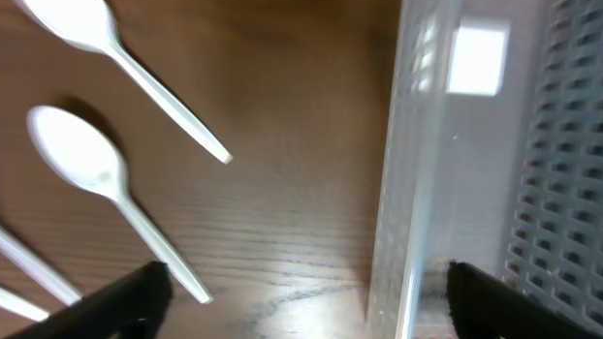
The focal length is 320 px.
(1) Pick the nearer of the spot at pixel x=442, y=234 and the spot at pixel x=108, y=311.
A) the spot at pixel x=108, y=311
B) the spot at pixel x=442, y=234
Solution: A)
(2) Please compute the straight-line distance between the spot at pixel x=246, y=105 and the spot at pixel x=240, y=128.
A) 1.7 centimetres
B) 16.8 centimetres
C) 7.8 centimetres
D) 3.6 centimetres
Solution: A)
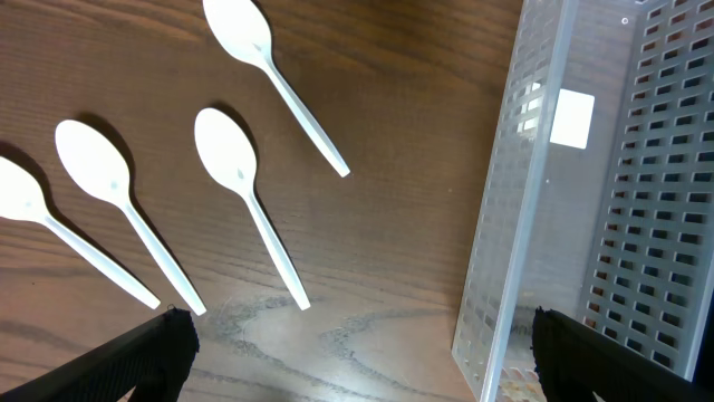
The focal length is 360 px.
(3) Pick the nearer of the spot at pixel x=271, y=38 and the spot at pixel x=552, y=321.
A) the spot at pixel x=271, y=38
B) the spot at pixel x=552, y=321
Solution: B)
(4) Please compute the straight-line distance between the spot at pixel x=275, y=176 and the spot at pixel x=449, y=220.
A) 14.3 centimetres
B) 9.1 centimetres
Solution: A)
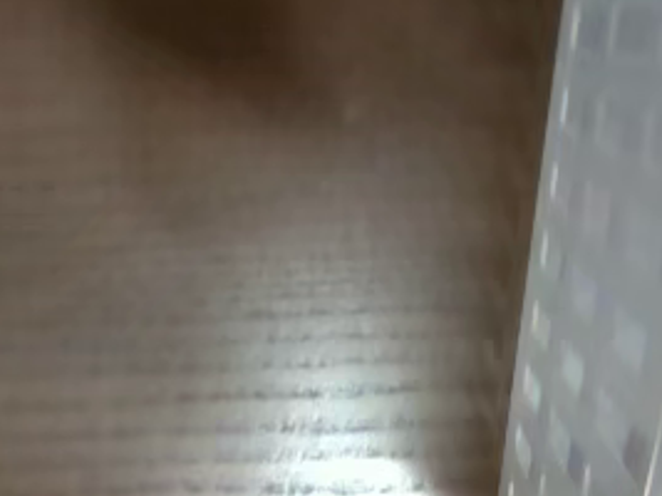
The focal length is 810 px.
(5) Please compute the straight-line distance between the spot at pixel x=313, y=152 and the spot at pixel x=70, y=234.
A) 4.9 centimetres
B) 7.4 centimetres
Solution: A)
